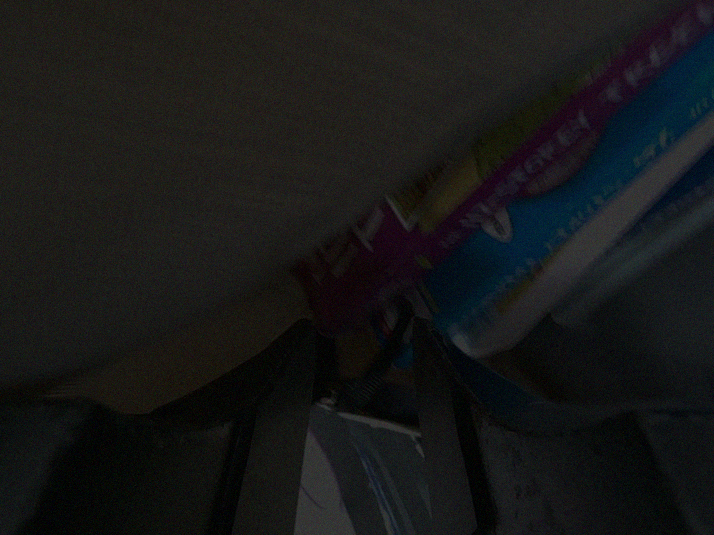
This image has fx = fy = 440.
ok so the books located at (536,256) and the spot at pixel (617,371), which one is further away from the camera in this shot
the spot at pixel (617,371)
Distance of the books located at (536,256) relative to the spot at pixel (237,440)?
10.3cm
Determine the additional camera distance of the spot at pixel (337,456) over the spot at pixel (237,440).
30.6cm
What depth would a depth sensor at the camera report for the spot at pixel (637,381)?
18.0cm
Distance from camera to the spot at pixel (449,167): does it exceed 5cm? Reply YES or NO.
YES
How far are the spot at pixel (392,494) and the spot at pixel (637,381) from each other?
20.4cm
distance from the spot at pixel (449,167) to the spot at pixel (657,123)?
5.0cm
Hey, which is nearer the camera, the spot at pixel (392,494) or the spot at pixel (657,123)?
the spot at pixel (657,123)
